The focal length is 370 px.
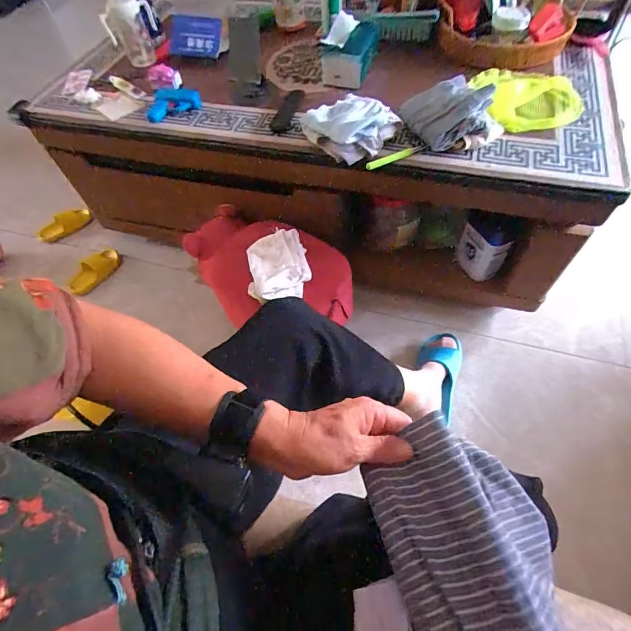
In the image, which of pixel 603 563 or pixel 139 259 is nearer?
pixel 603 563

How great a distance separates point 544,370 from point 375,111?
69.1 cm

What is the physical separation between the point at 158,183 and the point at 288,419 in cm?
83.4

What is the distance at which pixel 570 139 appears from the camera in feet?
2.286

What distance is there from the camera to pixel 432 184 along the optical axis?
75.7 cm

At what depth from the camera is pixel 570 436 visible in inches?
31.09

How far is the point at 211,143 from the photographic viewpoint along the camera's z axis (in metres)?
0.787

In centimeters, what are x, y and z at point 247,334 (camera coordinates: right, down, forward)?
(-10.4, 3.0, 57.7)

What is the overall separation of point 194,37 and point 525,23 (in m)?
0.735

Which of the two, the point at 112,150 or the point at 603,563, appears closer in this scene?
the point at 603,563

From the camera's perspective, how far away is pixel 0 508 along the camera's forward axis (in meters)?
0.178

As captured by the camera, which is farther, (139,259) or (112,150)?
(139,259)

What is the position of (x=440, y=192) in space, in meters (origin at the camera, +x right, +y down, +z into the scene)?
(0.257, -0.252, 0.769)

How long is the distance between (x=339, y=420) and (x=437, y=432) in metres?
0.080

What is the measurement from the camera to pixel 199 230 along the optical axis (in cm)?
98.3

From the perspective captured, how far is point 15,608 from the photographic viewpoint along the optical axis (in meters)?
0.160

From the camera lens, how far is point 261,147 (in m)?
0.764

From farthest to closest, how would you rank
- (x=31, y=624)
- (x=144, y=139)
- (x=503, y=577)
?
1. (x=144, y=139)
2. (x=503, y=577)
3. (x=31, y=624)

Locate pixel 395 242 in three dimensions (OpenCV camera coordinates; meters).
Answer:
(0.197, -0.179, 0.922)

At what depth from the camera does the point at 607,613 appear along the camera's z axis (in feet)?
1.230

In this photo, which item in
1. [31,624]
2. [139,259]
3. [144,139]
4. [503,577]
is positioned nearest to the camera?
[31,624]

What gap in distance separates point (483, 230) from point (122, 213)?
95.4 cm

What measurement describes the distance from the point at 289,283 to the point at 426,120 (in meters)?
0.394
